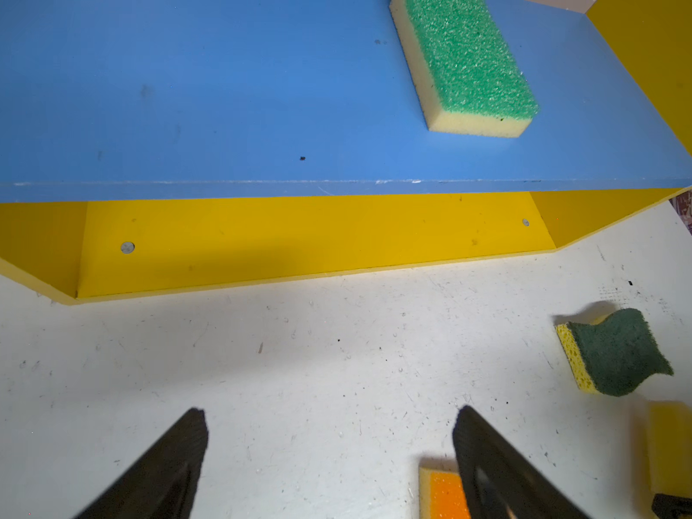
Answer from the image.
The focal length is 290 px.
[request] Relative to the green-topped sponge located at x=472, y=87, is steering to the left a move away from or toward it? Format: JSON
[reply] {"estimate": "away from"}
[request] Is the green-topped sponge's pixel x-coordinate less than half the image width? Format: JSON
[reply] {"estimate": "no"}
